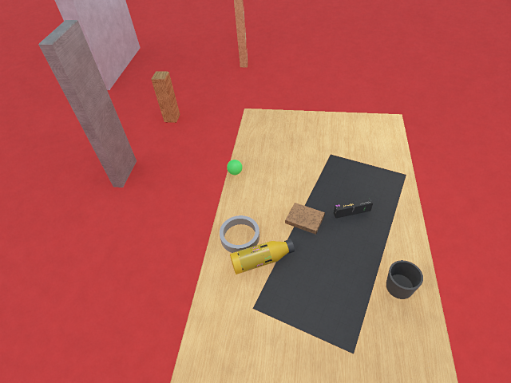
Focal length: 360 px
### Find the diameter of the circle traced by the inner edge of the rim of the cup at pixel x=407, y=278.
Roughly 6 cm.

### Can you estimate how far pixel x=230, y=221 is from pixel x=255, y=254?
Roughly 13 cm.

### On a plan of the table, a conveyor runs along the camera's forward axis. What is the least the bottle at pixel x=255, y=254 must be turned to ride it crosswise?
Roughly 18°.

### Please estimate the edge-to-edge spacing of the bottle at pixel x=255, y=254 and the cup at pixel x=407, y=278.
Roughly 20 cm.

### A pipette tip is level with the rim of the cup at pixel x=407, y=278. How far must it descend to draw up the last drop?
Roughly 4 cm.

